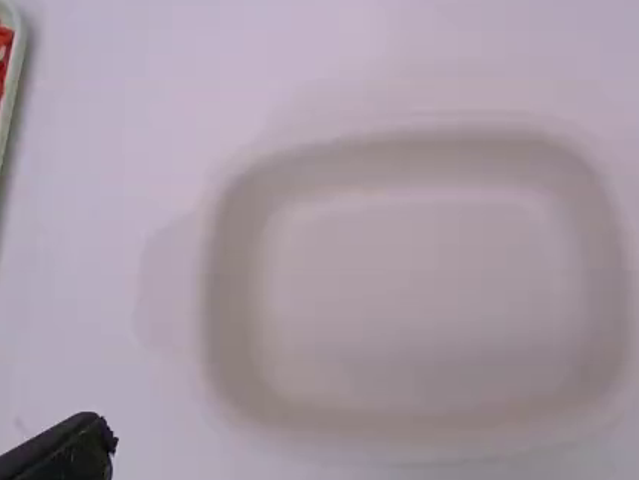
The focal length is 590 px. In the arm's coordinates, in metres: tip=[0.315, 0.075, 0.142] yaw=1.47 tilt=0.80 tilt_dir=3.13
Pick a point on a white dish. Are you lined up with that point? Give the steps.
White dish: at (427, 293)
Where the gripper would land if lowered vertically: (426, 439)
Error right in the image ≈ 0.000 m
Error up in the image ≈ 0.065 m
Image right, in the arm's axes = (cos(yaw), sin(yaw)) = (cos(1.47), sin(1.47)) = (0.101, 0.995)
Image up, in the arm's axes = (-sin(yaw), cos(yaw)) = (-0.995, 0.101)
Move = error right * image right + error up * image up = 0.000 * (0.101, 0.995) + 0.065 * (-0.995, 0.101) = (-0.065, 0.007) m
Target = tip + move = (0.315, 0.075) + (-0.065, 0.007) = (0.250, 0.082) m
Length of the move = sqrt((-0.065)^2 + 0.007^2) = 0.065 m
Lined up (within 0.02 m)? 0.065 >= 0.02, so no
